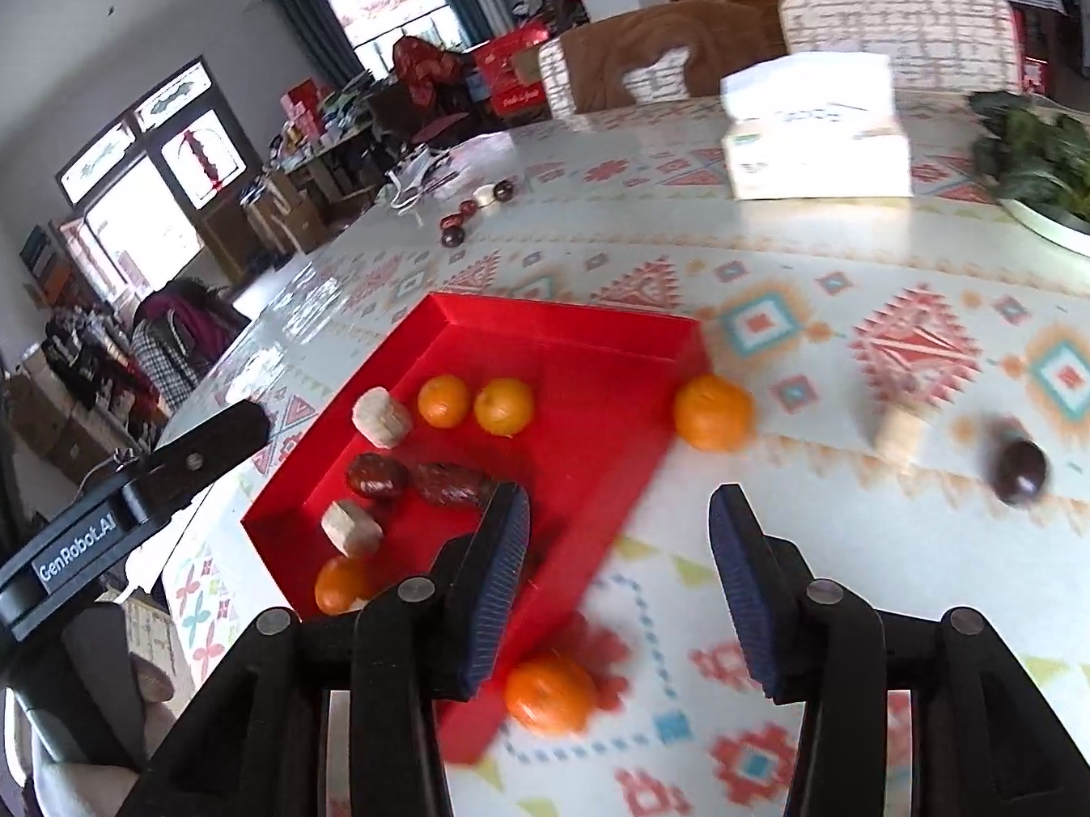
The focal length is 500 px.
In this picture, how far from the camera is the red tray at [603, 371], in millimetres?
291 millimetres.

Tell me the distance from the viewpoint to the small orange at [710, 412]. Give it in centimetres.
21.4 centimetres.

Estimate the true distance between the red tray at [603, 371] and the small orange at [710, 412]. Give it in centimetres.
9.3 centimetres.

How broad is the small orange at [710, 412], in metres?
0.036 metres.

